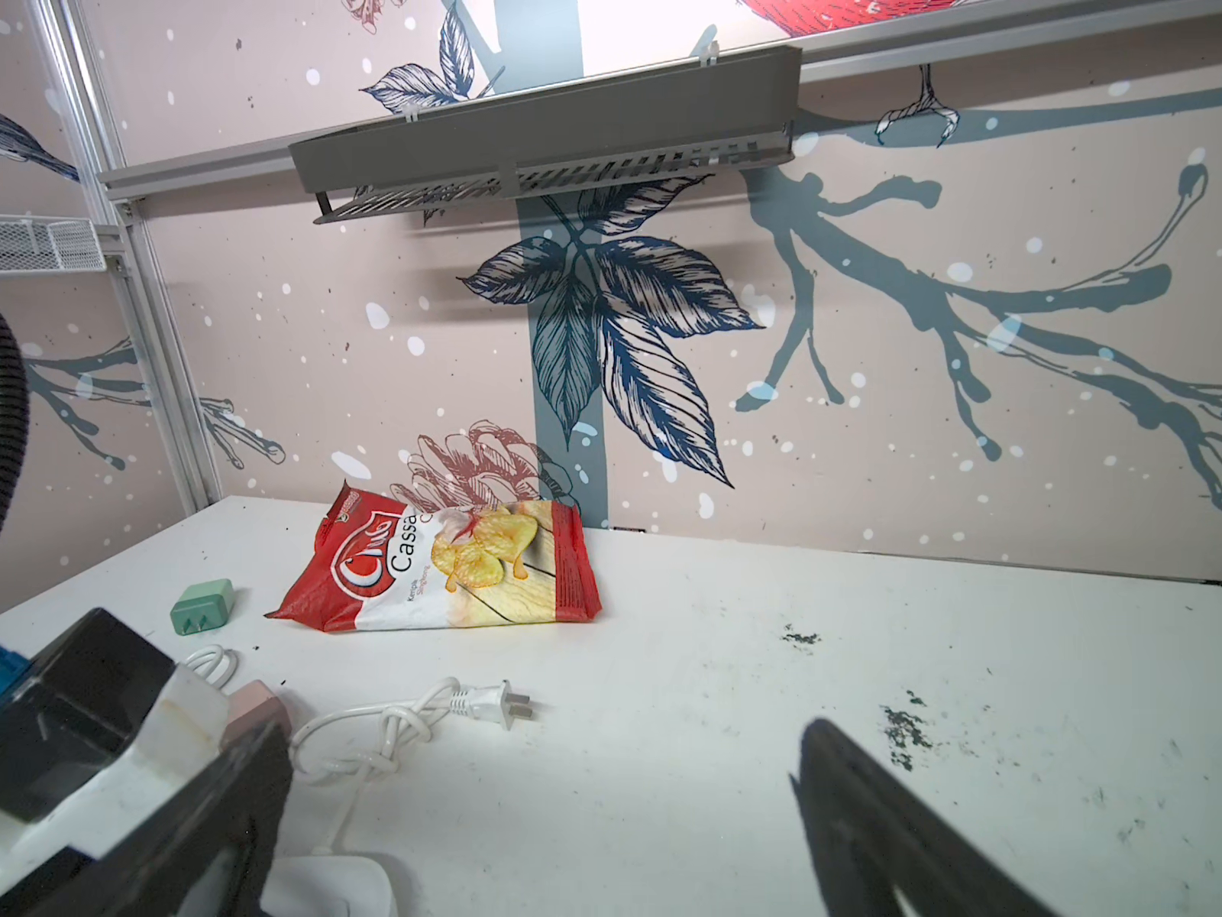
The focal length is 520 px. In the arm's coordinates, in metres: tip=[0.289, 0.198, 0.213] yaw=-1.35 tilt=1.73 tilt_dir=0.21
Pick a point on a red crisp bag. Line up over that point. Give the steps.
Red crisp bag: pixel (405, 568)
Going straight down, the gripper lands: below the image
Offset right in the image ≈ -0.136 m
Offset up in the image ≈ 0.359 m
Image right, in the arm's axes = (cos(yaw), sin(yaw)) = (cos(-1.35), sin(-1.35)) = (0.219, -0.976)
Image up, in the arm's axes = (-sin(yaw), cos(yaw)) = (0.976, 0.219)
Move = offset right × image right + offset up × image up = -0.136 × (0.219, -0.976) + 0.359 × (0.976, 0.219) = (0.321, 0.211) m
New position = tip + move = (0.289, 0.198) + (0.321, 0.211) = (0.610, 0.409) m
Distance to move = √(0.321² + 0.211²) = 0.384 m
Already lined up (within 0.02 m)? 0.384 ≥ 0.02, so no
